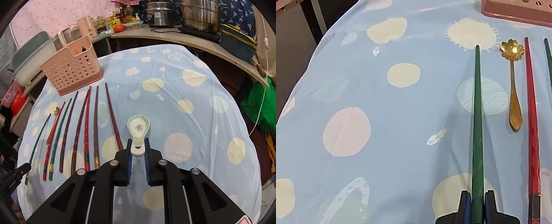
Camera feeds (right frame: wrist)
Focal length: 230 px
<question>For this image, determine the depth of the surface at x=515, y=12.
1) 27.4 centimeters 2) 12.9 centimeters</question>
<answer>1</answer>
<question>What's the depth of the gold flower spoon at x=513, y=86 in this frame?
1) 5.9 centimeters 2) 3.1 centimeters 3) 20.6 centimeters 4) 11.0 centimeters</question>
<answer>3</answer>
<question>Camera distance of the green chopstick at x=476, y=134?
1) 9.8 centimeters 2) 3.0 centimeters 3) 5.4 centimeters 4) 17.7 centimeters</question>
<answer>4</answer>
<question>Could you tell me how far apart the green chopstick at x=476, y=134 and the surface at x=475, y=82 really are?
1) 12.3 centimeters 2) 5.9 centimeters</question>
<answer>2</answer>
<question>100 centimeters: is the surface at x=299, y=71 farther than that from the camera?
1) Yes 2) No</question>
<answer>2</answer>
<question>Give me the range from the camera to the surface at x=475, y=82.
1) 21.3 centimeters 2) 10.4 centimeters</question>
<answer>1</answer>
